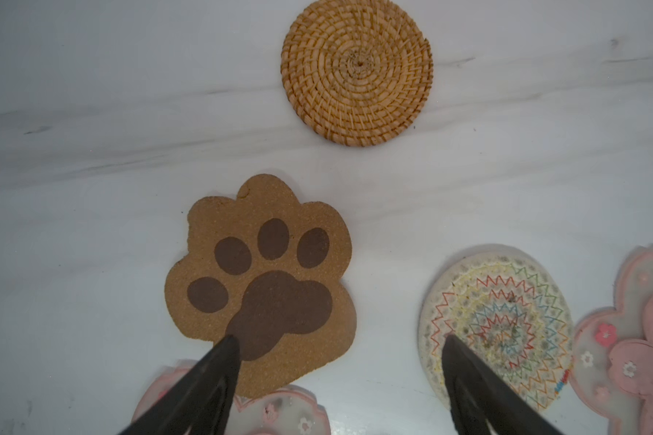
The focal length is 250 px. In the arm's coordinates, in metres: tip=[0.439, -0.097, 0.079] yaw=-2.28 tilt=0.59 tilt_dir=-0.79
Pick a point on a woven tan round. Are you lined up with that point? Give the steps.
Woven tan round: at (355, 53)
Going straight down, the gripper lands at: (332, 310)
Error right in the image ~ 0.015 m
Error up in the image ~ 0.164 m
Image right, in the arm's axes = (cos(yaw), sin(yaw)) = (cos(-2.28), sin(-2.28)) = (-0.651, -0.759)
Image up, in the arm's axes = (-sin(yaw), cos(yaw)) = (0.759, -0.651)
Move = error right * image right + error up * image up = 0.015 * (-0.651, -0.759) + 0.164 * (0.759, -0.651) = (0.115, -0.118) m
Target = tip + move = (0.439, -0.097) + (0.115, -0.118) = (0.554, -0.215) m
Distance to move = sqrt(0.115**2 + (-0.118)**2) = 0.165 m
Lined up (within 0.02 m)? 0.165 >= 0.02, so no
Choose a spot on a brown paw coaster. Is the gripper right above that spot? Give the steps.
Brown paw coaster: at (255, 286)
Going straight down, the gripper lands at: (332, 310)
Error right in the image ~ -0.049 m
Error up in the image ~ 0.014 m
Image right, in the arm's axes = (cos(yaw), sin(yaw)) = (cos(-2.28), sin(-2.28)) = (-0.651, -0.759)
Image up, in the arm's axes = (-sin(yaw), cos(yaw)) = (0.759, -0.651)
Move = error right * image right + error up * image up = -0.049 * (-0.651, -0.759) + 0.014 * (0.759, -0.651) = (0.043, 0.028) m
Target = tip + move = (0.439, -0.097) + (0.043, 0.028) = (0.482, -0.069) m
Distance to move = sqrt(0.043**2 + 0.028**2) = 0.051 m
Lined up (within 0.02 m)? 0.051 >= 0.02, so no
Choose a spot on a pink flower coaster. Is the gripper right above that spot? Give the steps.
Pink flower coaster: at (633, 376)
Going straight down, the gripper lands at: (332, 310)
Error right in the image ~ 0.204 m
Error up in the image ~ -0.045 m
Image right, in the arm's axes = (cos(yaw), sin(yaw)) = (cos(-2.28), sin(-2.28)) = (-0.651, -0.759)
Image up, in the arm's axes = (-sin(yaw), cos(yaw)) = (0.759, -0.651)
Move = error right * image right + error up * image up = 0.204 * (-0.651, -0.759) + (-0.045) * (0.759, -0.651) = (-0.167, -0.126) m
Target = tip + move = (0.439, -0.097) + (-0.167, -0.126) = (0.272, -0.223) m
Distance to move = sqrt((-0.167)**2 + (-0.126)**2) = 0.209 m
Lined up (within 0.02 m)? 0.209 >= 0.02, so no
